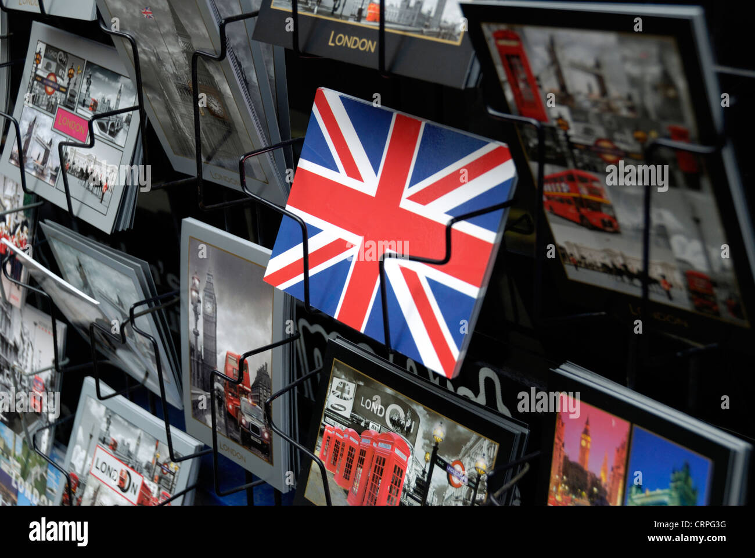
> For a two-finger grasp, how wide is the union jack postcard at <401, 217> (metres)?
approx. 0.147 m
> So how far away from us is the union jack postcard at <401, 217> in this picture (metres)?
approx. 0.555 m
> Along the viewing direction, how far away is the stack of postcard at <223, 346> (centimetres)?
approx. 71.7 cm
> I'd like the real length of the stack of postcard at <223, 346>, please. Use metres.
approx. 0.163 m
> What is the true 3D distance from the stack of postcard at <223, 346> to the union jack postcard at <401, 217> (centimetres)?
approx. 20.9 cm
